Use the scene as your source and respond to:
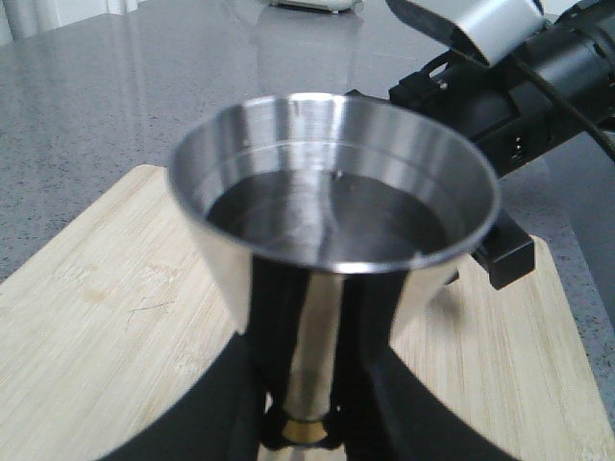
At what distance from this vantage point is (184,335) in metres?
0.21

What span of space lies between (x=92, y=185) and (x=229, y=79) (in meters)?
0.26

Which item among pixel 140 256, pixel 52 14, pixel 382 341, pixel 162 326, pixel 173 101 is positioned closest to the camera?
pixel 382 341

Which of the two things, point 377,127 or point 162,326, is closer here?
point 377,127

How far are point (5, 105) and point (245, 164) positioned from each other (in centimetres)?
45.5

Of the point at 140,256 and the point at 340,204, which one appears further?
the point at 140,256

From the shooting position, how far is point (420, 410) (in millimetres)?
66

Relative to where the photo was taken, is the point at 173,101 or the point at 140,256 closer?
the point at 140,256

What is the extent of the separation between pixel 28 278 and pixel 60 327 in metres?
0.04

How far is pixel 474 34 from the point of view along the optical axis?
7.22 inches

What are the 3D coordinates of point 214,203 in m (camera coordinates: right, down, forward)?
(-0.016, -0.001, 0.080)

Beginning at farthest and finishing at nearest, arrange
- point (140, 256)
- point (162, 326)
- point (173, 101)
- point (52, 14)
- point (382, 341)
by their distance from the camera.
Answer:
point (52, 14) → point (173, 101) → point (140, 256) → point (162, 326) → point (382, 341)

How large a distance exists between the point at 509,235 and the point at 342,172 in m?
0.13

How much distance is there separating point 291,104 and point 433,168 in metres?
0.03

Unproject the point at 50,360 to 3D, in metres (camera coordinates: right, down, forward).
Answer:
(-0.105, 0.061, 0.195)

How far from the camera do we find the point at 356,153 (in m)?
0.09

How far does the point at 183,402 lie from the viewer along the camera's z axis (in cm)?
6.7

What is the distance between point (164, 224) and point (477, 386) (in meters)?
0.19

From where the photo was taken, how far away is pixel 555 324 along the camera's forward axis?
23.7 centimetres

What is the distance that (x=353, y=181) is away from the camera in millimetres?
90

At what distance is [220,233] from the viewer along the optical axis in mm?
55

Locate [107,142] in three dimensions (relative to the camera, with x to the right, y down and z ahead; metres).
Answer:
(-0.168, -0.057, 0.398)

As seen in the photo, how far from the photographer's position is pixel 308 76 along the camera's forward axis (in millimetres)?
591
